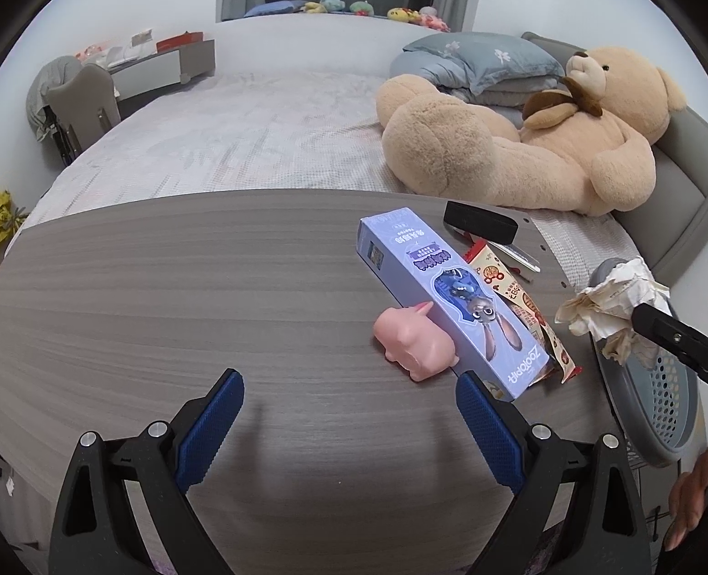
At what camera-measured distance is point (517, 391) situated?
12.3 cm

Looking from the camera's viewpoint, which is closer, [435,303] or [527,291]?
[435,303]

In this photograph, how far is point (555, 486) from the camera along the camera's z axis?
0.04 m

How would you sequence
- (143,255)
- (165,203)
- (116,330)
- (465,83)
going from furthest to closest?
(465,83) → (165,203) → (143,255) → (116,330)

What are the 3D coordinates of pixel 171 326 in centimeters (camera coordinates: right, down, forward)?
(-12.2, 2.5, 15.7)

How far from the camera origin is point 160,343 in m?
0.15

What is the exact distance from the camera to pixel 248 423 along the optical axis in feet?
0.42

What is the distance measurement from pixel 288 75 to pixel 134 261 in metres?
1.44

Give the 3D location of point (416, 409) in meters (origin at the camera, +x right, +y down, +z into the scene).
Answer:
(0.036, 0.069, 0.145)

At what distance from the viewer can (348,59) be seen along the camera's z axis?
1.19 meters

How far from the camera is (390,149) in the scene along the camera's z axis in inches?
15.04

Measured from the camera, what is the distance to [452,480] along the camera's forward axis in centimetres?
12.0

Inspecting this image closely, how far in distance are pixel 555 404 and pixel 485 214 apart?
0.18 m

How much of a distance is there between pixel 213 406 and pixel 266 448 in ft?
0.19

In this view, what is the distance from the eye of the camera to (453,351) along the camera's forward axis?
14.4 cm

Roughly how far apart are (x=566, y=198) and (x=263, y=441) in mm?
672

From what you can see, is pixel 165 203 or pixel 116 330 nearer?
pixel 116 330
